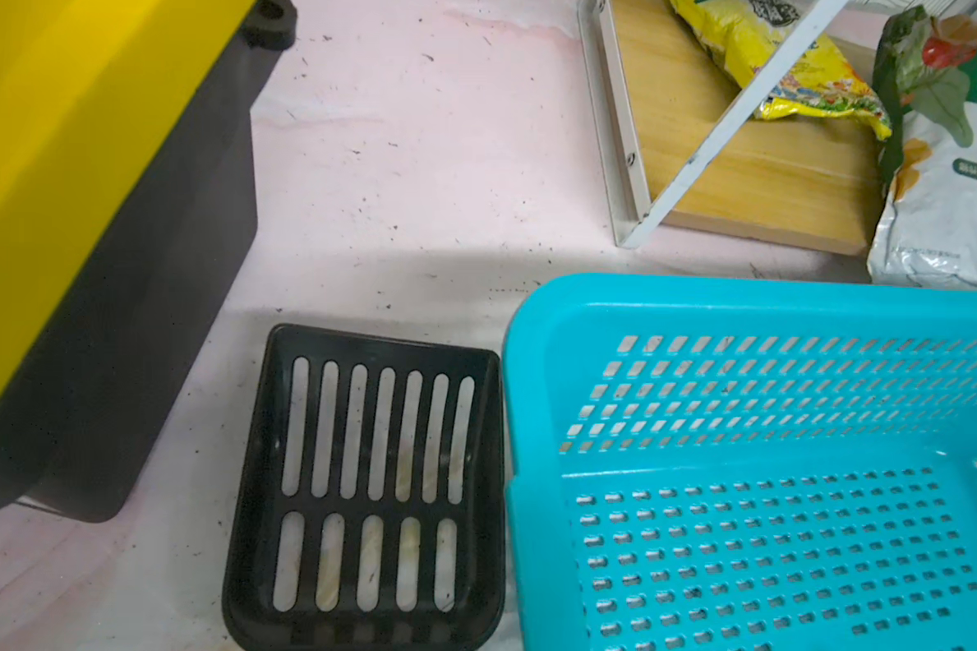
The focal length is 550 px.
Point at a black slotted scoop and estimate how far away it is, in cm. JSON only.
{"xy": [366, 556], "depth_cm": 22.8}
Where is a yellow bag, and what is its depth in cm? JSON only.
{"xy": [738, 22], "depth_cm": 34.4}
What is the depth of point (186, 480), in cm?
21.9
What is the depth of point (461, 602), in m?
0.23
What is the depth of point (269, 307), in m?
0.26
